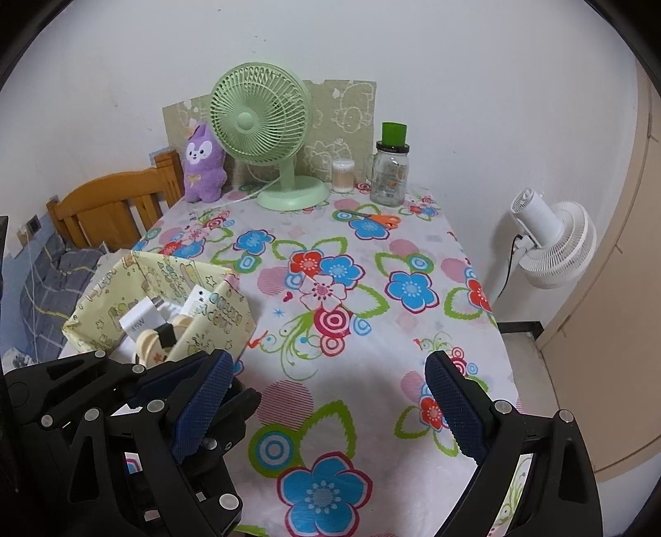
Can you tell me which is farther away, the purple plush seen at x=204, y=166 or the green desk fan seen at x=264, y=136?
the purple plush

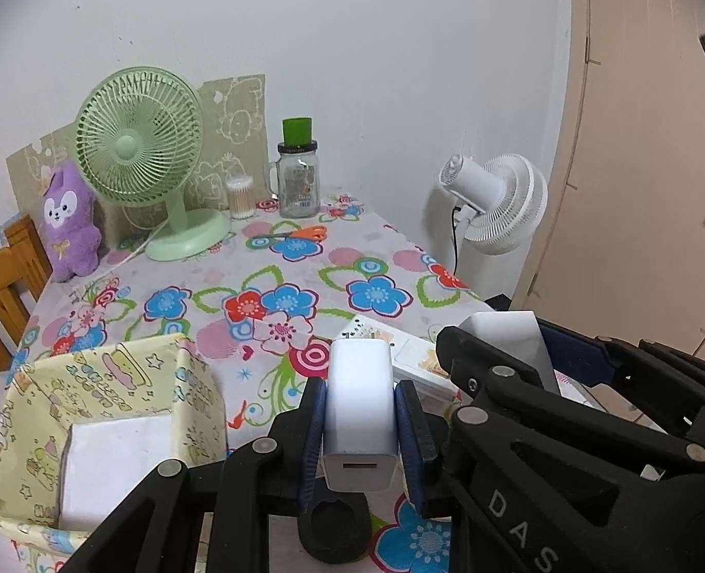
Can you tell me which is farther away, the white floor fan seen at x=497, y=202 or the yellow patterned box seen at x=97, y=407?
the white floor fan

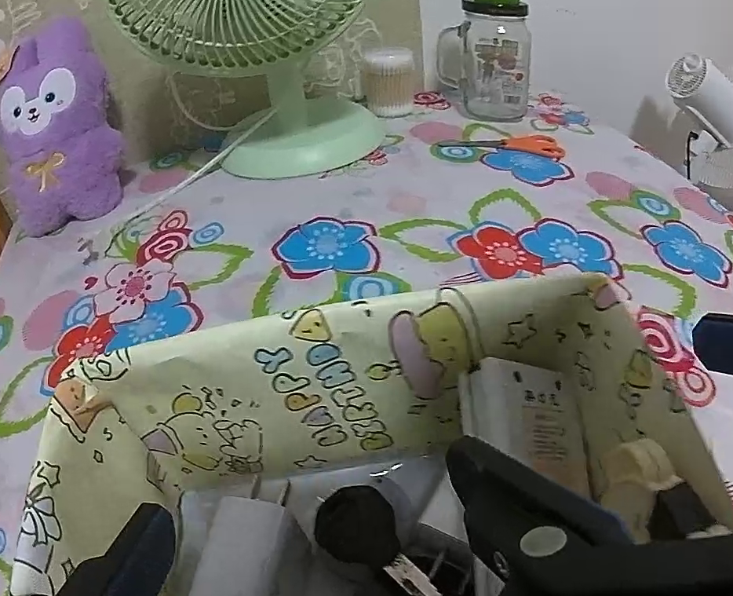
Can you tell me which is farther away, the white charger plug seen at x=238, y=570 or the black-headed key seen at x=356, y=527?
the black-headed key

